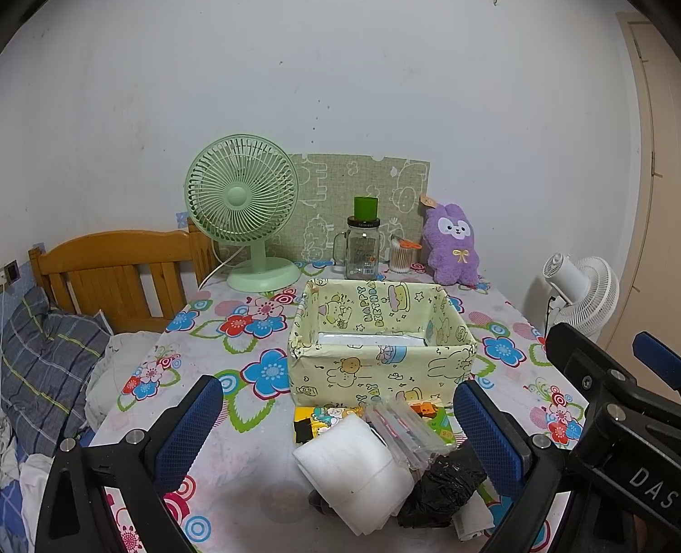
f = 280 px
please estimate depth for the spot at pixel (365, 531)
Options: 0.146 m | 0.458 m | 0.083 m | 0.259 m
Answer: 0.146 m
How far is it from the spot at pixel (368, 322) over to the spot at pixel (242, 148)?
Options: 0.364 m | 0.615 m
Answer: 0.364 m
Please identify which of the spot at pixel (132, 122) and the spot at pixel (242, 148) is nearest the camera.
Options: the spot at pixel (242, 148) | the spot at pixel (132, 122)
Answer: the spot at pixel (242, 148)
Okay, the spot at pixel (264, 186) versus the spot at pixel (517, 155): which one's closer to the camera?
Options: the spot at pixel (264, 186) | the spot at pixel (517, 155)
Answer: the spot at pixel (264, 186)
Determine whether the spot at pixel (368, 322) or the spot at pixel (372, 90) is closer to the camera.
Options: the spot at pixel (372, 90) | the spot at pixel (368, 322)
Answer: the spot at pixel (368, 322)
